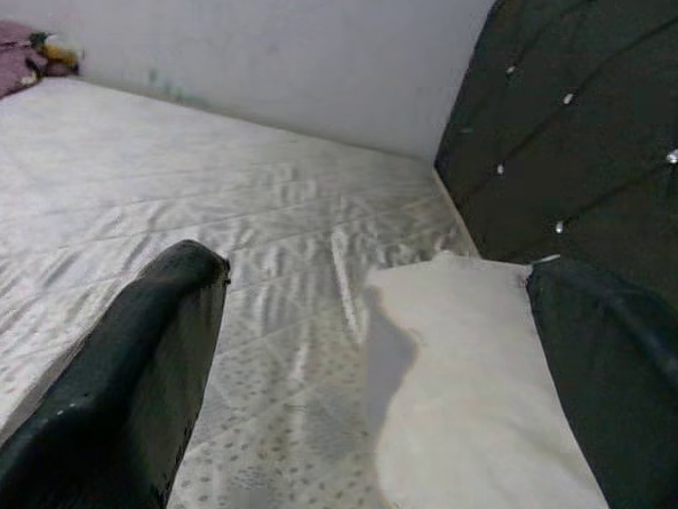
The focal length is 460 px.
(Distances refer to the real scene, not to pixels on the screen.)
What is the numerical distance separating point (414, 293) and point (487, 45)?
846 millimetres

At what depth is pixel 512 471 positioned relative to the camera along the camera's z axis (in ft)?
1.21

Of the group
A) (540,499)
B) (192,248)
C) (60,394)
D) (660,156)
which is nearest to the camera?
(60,394)

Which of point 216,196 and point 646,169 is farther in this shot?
point 216,196

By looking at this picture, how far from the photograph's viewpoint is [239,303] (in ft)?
2.23

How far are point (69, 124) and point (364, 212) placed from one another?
683 mm

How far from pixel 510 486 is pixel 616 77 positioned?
60.7cm

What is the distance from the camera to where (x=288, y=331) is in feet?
2.16

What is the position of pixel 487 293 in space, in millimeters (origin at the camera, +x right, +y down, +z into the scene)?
(184, 48, 571)

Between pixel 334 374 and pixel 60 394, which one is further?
pixel 334 374

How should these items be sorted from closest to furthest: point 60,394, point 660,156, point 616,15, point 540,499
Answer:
point 60,394 < point 540,499 < point 660,156 < point 616,15

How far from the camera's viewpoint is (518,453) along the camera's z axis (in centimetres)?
37.7

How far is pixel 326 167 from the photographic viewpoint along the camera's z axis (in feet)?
3.87

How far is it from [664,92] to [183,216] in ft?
2.46

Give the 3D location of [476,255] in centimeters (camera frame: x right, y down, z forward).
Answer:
(29.0, 0.2, 97.6)

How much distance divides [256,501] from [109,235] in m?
0.48

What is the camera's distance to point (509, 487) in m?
0.36

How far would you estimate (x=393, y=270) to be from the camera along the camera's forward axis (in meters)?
0.68

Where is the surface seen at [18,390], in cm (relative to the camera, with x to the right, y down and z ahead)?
(-33.1, 14.1, 48.2)

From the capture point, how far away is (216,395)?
53.9cm

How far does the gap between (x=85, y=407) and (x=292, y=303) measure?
66.1cm

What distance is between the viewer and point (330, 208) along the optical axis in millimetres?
996

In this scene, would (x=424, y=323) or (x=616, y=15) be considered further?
(x=616, y=15)
